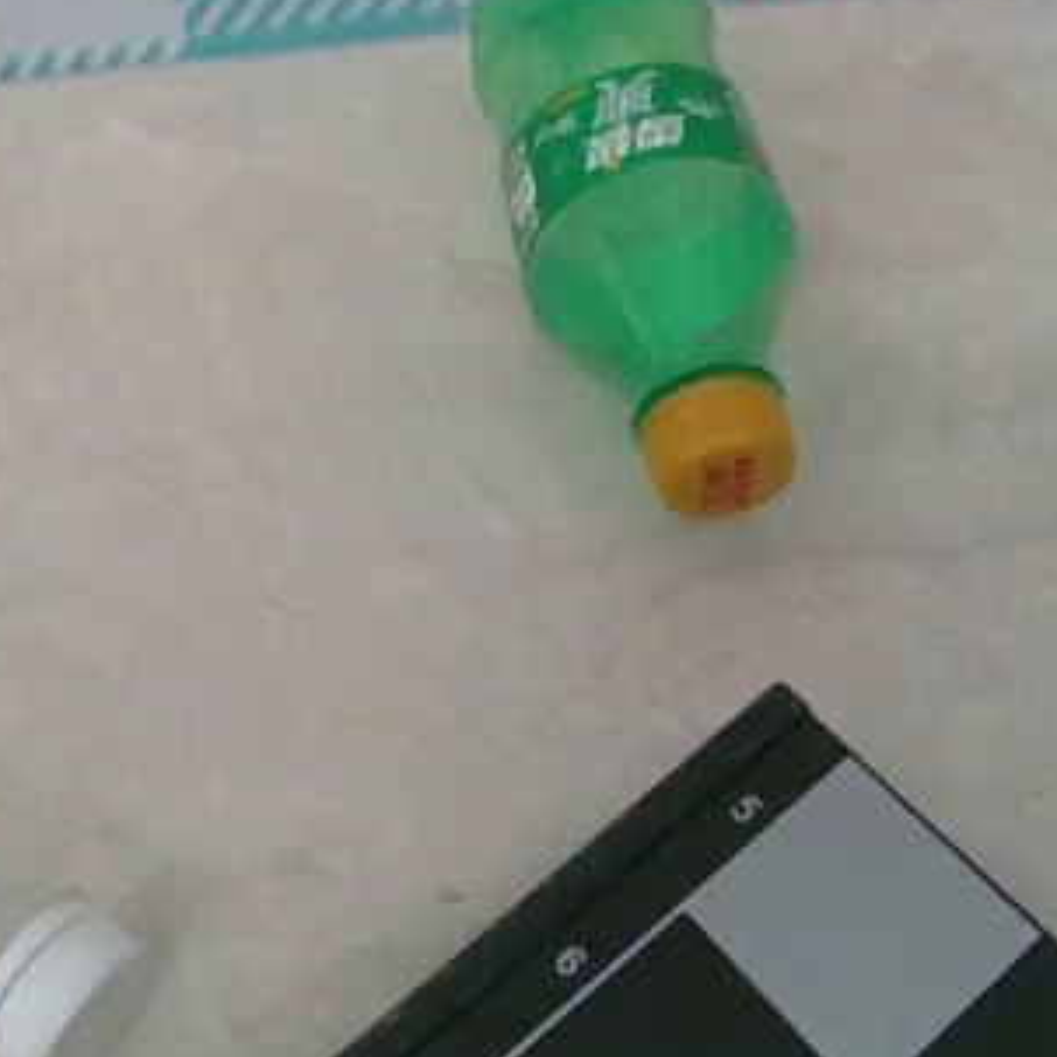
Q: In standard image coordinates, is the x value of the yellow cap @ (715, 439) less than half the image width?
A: No.
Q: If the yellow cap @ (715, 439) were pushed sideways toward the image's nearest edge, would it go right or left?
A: Right.
